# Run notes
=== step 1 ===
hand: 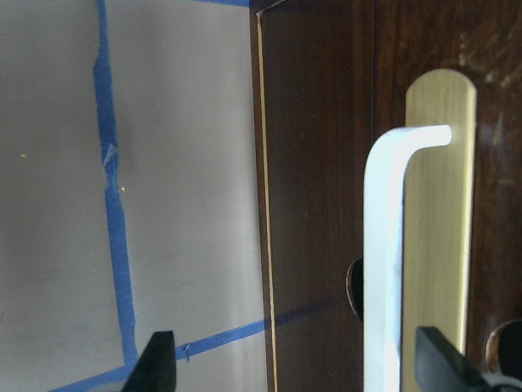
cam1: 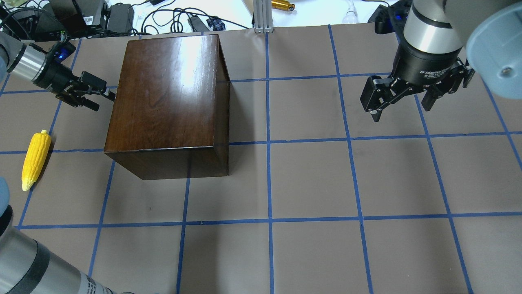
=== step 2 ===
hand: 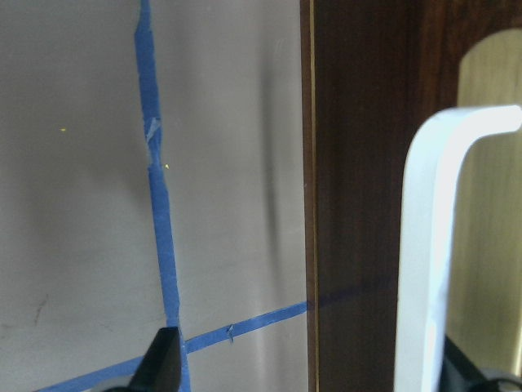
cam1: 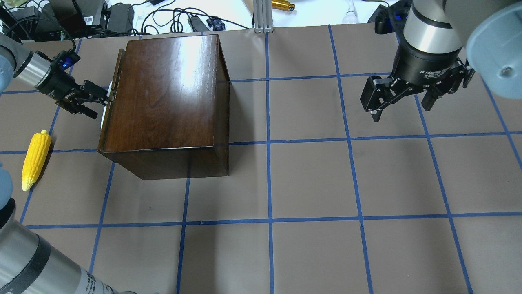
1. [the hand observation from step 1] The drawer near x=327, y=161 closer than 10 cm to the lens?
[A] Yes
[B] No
B
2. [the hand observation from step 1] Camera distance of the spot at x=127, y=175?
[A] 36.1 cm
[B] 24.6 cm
B
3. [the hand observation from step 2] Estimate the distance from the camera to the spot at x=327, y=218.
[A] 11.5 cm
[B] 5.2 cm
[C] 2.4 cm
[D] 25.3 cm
D
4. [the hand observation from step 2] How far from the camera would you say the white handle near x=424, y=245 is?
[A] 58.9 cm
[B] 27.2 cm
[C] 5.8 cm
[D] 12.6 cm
D
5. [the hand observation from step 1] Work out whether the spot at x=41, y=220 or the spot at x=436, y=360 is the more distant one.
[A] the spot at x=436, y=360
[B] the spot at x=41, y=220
B
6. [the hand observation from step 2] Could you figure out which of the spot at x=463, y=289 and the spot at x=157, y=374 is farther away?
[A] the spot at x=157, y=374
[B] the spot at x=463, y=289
B
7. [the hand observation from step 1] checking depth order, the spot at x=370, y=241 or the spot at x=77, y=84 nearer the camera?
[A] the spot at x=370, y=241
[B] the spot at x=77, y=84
A
